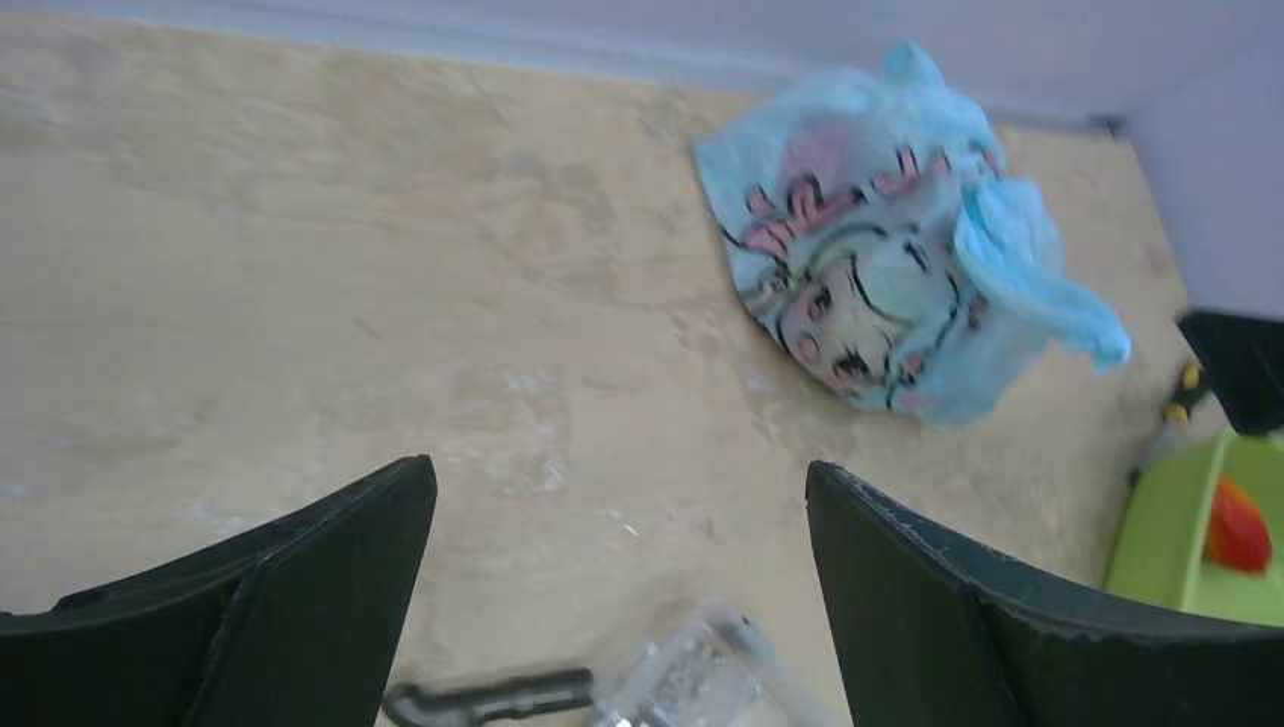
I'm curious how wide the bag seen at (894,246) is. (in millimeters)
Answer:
183 mm
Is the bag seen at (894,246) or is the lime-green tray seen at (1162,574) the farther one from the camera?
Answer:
The lime-green tray
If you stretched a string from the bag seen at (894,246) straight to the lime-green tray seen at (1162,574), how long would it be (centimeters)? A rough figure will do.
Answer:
33 cm
